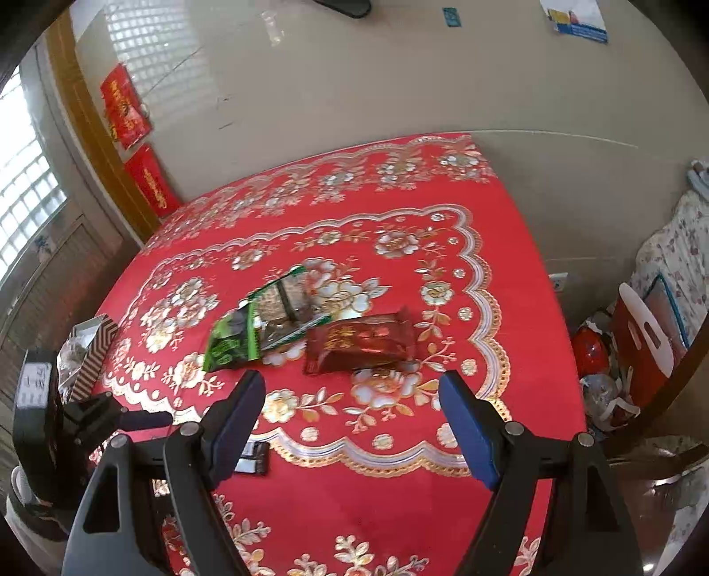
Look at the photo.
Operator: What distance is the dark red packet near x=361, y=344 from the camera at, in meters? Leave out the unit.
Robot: 0.182
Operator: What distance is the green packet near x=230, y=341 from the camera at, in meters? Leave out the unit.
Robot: 0.214
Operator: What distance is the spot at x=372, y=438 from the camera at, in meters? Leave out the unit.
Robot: 0.158
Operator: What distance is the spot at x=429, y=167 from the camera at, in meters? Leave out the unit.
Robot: 0.370
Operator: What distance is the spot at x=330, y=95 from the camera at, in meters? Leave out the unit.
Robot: 0.454
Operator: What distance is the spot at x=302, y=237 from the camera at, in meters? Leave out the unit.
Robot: 0.336
